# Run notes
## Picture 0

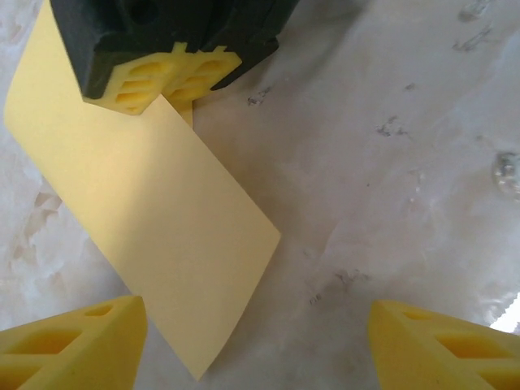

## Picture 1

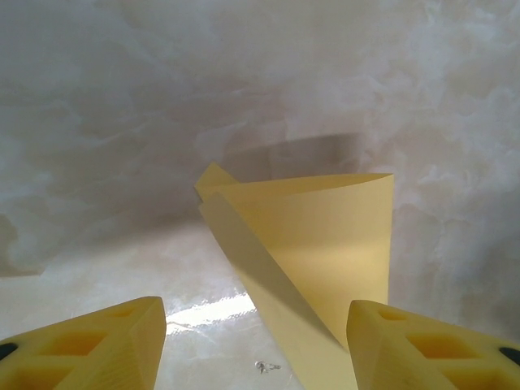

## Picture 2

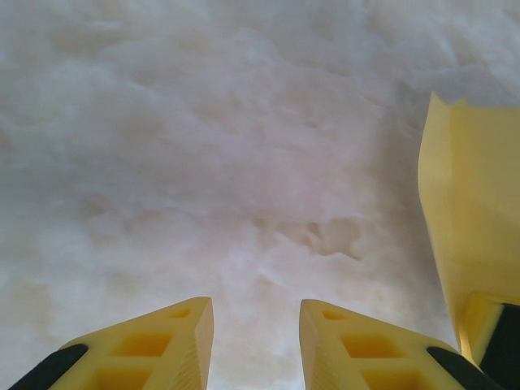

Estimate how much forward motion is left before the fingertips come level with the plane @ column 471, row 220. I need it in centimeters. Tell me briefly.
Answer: Looks like 10.9 cm.
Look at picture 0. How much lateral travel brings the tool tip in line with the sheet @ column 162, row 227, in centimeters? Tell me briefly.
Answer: Just about 3.9 cm left.
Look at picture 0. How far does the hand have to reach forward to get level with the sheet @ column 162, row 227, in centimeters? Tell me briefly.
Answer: About 4.3 cm, forward only.
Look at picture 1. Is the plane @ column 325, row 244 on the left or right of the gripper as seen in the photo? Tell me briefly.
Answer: I'd say right.
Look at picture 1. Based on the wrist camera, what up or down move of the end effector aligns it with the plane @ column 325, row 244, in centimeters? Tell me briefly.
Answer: 0.3 cm up in the tool frame.
